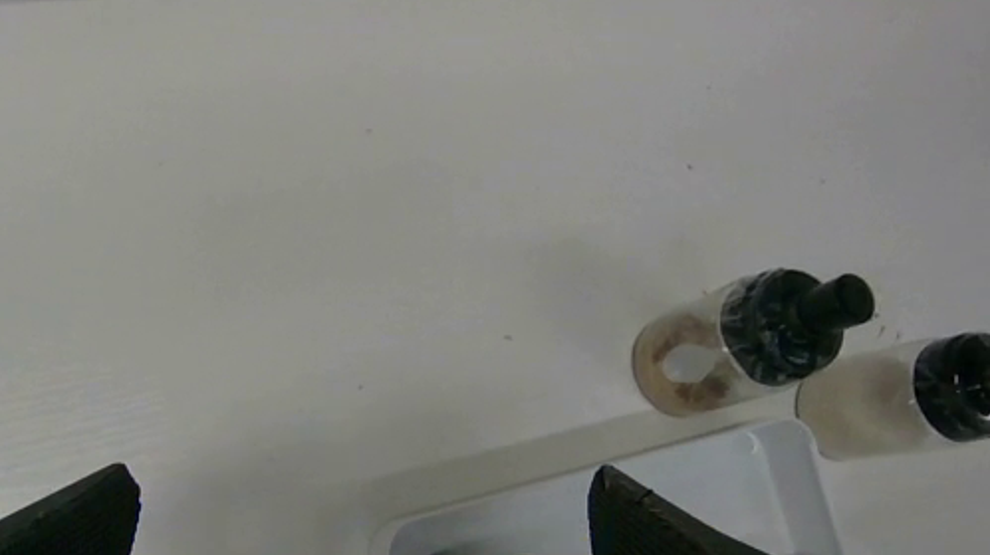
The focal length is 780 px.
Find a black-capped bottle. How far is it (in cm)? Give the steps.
Position in the image: (739, 343)
Edges: (730, 284), (777, 389)
Size in pixels = sqrt((777 - 730)**2 + (389 - 284)**2) = 115 px
Actual size ~ 5.9 cm
Depth = focal length * actual size / size in pixels = 780 * 5.9 / 115 = 40.0 cm
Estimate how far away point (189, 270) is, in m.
0.425
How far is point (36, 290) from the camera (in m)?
0.403
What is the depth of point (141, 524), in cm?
39.4
